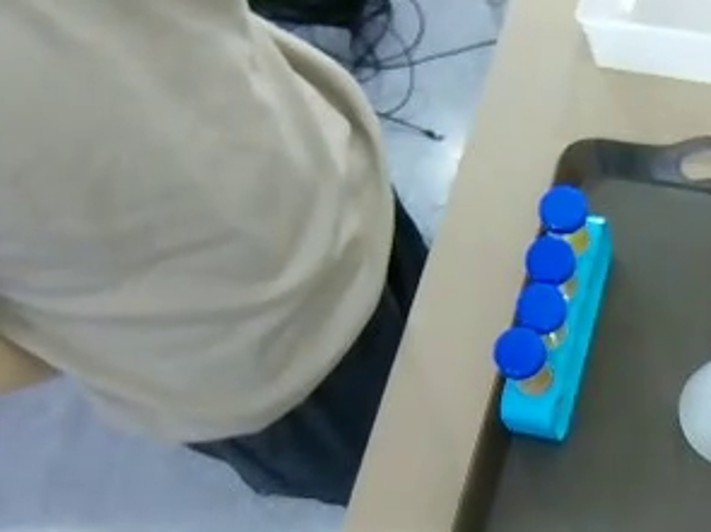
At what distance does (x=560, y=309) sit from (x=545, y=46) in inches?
13.69

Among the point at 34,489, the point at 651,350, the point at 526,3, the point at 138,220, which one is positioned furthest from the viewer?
the point at 34,489

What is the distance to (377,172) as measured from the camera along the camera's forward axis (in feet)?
2.669

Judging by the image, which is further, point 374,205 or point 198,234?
point 374,205

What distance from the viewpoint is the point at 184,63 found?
561mm

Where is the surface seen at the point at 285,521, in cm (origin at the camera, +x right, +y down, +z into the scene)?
(-14.1, 49.7, 166.5)

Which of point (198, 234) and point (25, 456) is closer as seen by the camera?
point (198, 234)

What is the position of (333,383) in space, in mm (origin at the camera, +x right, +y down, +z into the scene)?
(-21, 112, 829)

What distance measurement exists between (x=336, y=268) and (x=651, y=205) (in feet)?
0.885

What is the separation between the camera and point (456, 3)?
212.9cm

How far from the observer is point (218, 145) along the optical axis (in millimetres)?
593

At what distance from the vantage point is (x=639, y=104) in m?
0.753

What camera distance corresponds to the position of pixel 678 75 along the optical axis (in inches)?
29.43

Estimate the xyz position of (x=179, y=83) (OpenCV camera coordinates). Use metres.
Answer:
(-0.115, -0.121, 0.560)

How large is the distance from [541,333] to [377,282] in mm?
268

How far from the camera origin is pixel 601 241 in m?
0.659

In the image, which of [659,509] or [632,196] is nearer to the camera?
[659,509]

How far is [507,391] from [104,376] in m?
0.320

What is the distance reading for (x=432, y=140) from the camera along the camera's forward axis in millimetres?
1956

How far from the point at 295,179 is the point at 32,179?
22.4 cm

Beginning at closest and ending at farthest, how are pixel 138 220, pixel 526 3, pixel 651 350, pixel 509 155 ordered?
pixel 138 220 → pixel 651 350 → pixel 509 155 → pixel 526 3

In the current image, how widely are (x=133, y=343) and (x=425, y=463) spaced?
0.244 meters

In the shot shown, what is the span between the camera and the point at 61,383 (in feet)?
6.543
